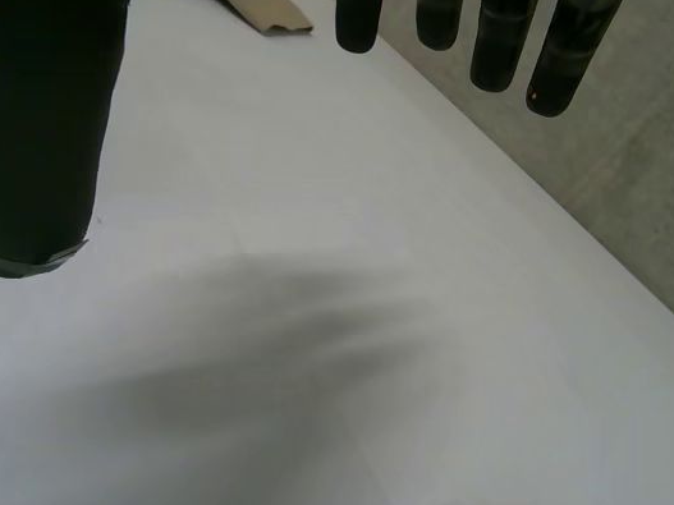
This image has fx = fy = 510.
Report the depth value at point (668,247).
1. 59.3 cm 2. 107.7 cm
1
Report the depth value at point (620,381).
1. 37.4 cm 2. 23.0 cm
1
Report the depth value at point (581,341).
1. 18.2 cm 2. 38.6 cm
2
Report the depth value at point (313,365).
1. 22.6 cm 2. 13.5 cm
1
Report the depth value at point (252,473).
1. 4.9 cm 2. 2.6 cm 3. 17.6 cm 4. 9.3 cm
3
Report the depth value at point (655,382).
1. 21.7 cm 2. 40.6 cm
2
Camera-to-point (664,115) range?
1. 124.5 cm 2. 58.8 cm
2
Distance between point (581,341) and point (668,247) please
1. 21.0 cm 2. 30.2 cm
2
